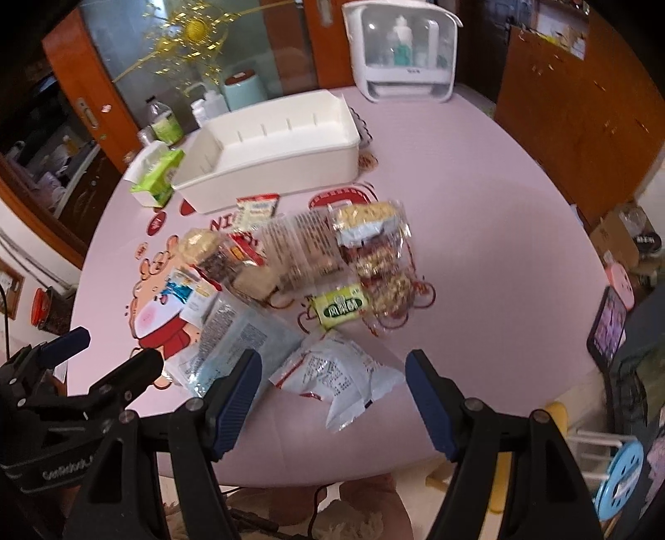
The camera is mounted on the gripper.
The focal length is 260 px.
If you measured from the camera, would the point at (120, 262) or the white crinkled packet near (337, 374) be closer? The white crinkled packet near (337, 374)
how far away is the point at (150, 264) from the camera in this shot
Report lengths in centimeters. 38.6 cm
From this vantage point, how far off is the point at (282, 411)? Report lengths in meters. 0.264 m
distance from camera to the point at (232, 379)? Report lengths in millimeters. 93 mm
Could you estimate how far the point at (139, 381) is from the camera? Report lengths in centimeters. 9.4 cm
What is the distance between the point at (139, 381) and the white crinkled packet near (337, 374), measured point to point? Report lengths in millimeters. 167 mm
